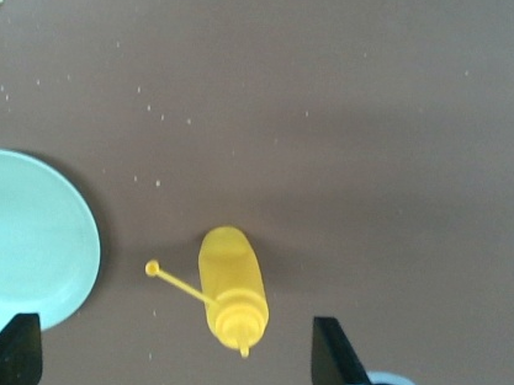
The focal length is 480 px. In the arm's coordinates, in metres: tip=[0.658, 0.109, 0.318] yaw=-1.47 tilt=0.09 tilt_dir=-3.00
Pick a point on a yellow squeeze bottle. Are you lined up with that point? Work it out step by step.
Yellow squeeze bottle: at (232, 287)
Where the gripper would land: (197, 149)
Offset right in the picture: about 0.028 m
Offset up in the picture: about -0.083 m
Picture right, in the arm's axes = (cos(yaw), sin(yaw)) = (cos(-1.47), sin(-1.47)) = (0.101, -0.995)
Picture up, in the arm's axes = (-sin(yaw), cos(yaw)) = (0.995, 0.101)
Move = offset right * picture right + offset up * picture up = 0.028 * (0.101, -0.995) + (-0.083) * (0.995, 0.101) = (-0.080, -0.036) m
Goal = tip + move = (0.658, 0.109) + (-0.080, -0.036) = (0.578, 0.073) m
Distance to move = sqrt((-0.080)^2 + (-0.036)^2) = 0.088 m
Lined up (within 0.02 m)? 0.088 >= 0.02, so no
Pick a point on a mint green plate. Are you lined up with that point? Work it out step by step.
Mint green plate: at (0, 240)
Where the gripper would land: (197, 149)
Offset right in the picture: about -0.206 m
Offset up in the picture: about -0.095 m
Picture right, in the arm's axes = (cos(yaw), sin(yaw)) = (cos(-1.47), sin(-1.47)) = (0.101, -0.995)
Picture up, in the arm's axes = (-sin(yaw), cos(yaw)) = (0.995, 0.101)
Move = offset right * picture right + offset up * picture up = -0.206 * (0.101, -0.995) + (-0.095) * (0.995, 0.101) = (-0.115, 0.195) m
Goal = tip + move = (0.658, 0.109) + (-0.115, 0.195) = (0.543, 0.304) m
Distance to move = sqrt((-0.115)^2 + 0.195^2) = 0.226 m
Lined up (within 0.02 m)? 0.226 >= 0.02, so no
